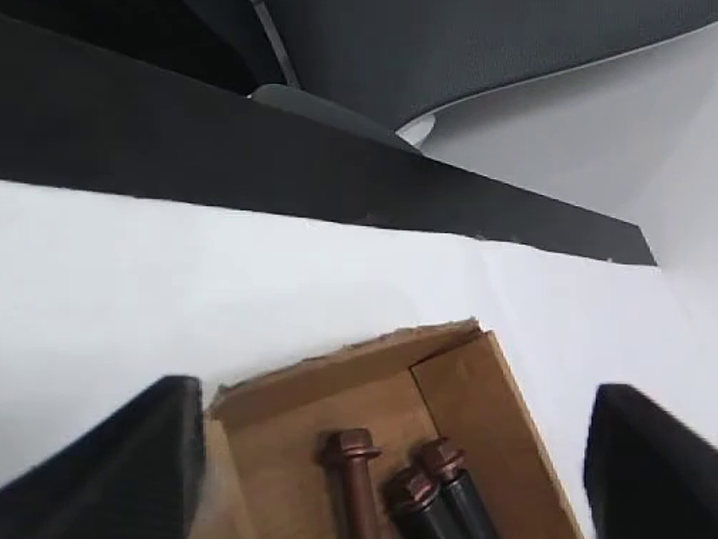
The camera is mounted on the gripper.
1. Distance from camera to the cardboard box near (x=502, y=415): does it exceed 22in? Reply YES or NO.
NO
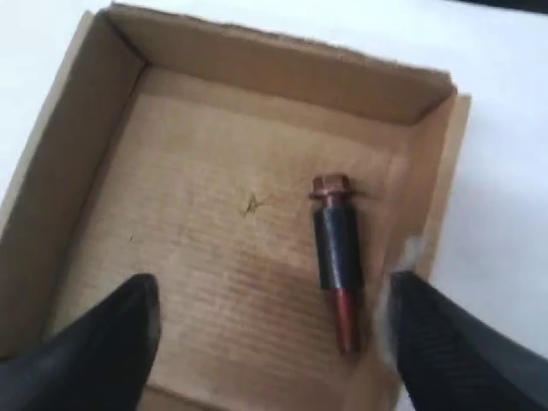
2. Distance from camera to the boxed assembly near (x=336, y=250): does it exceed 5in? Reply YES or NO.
YES
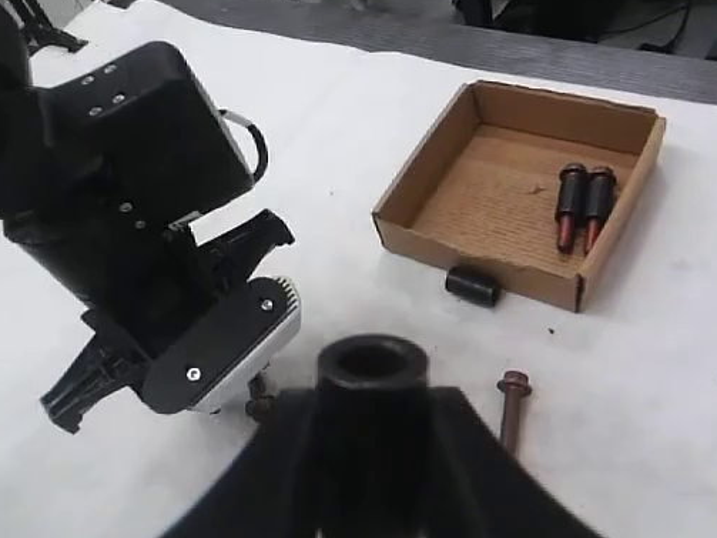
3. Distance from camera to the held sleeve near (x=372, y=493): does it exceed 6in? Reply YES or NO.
NO
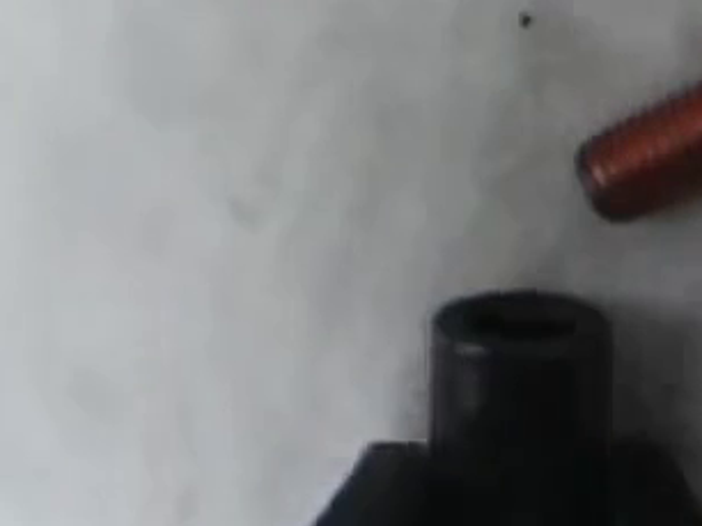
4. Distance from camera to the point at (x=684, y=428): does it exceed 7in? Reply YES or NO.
NO
